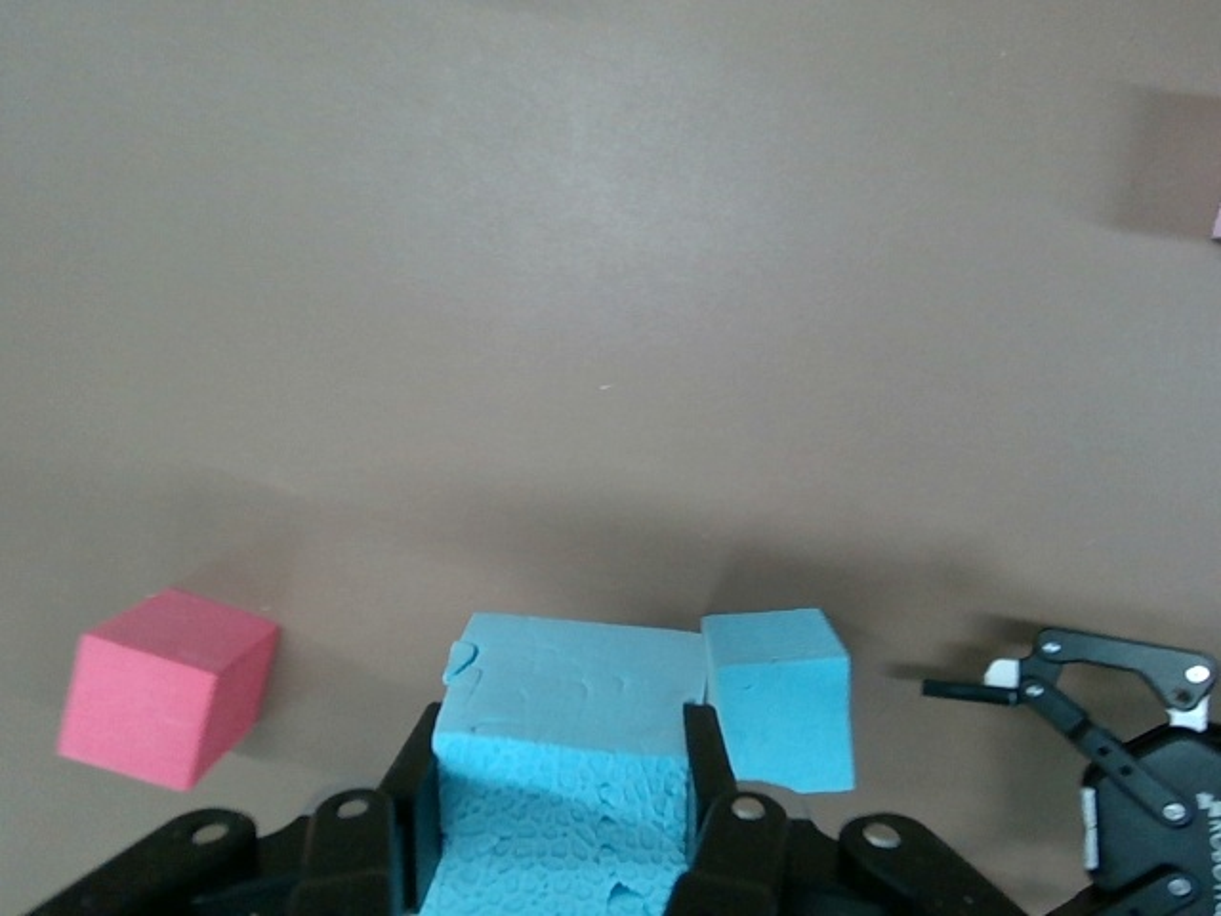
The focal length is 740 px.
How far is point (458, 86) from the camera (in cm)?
32.7
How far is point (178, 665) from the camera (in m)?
0.313
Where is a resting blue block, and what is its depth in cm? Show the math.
Location: (777, 663)
Endpoints: (774, 613), (784, 784)
Apparent size = √((784 − 774)² + (784 − 613)²) = 171 px
True size ≈ 7.7 cm
Depth = focal length × true size / apparent size = 740 × 7.7 / 171 = 33.3 cm
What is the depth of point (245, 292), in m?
0.344
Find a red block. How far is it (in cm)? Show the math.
Location: (166, 676)
Endpoints: (141, 779), (191, 595)
Apparent size = √((191 − 141)² + (779 − 595)²) = 191 px
True size ≈ 8.4 cm
Depth = focal length × true size / apparent size = 740 × 8.4 / 191 = 32.5 cm
